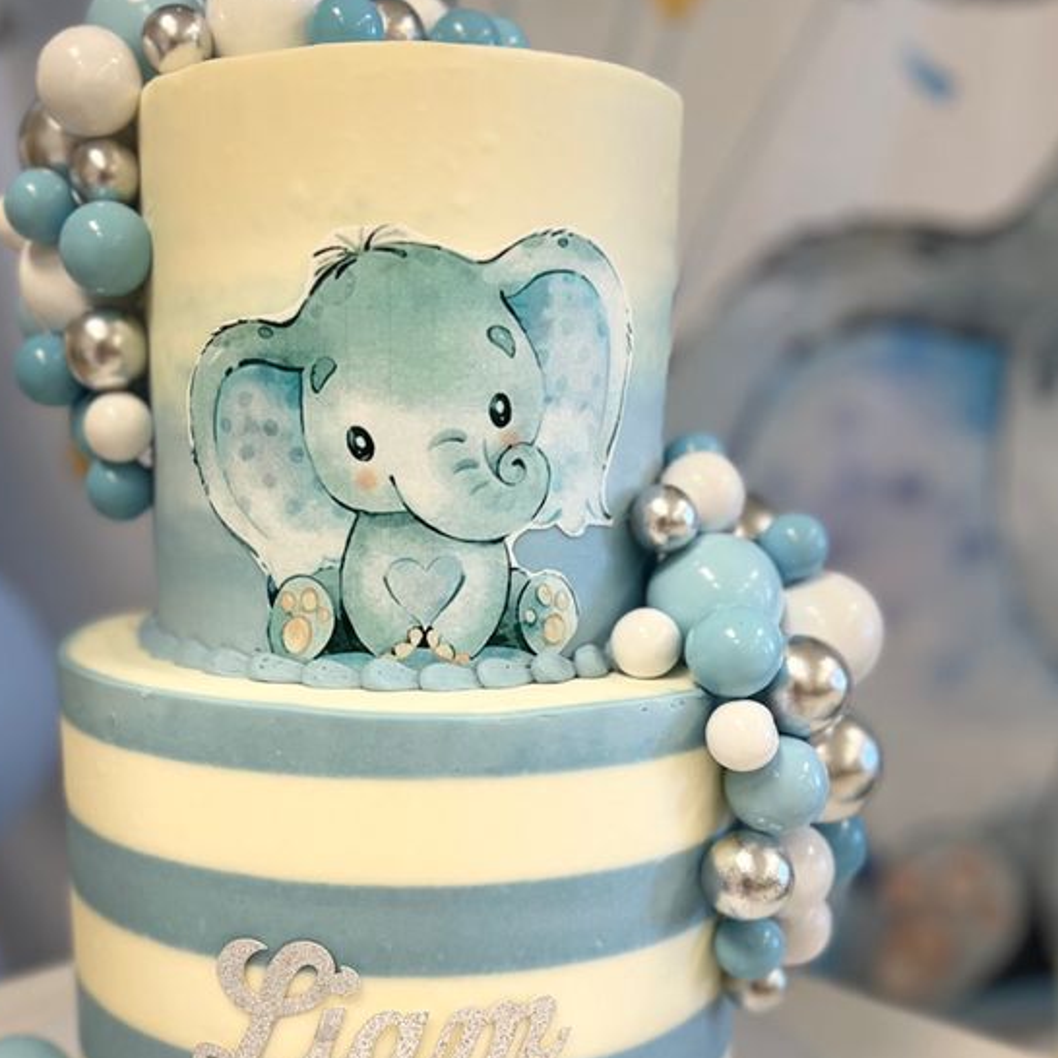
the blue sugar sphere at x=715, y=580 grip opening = 1.7 inches
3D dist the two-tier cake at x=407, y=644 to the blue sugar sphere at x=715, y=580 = 4.1 inches
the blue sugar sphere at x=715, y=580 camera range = 28.7 inches
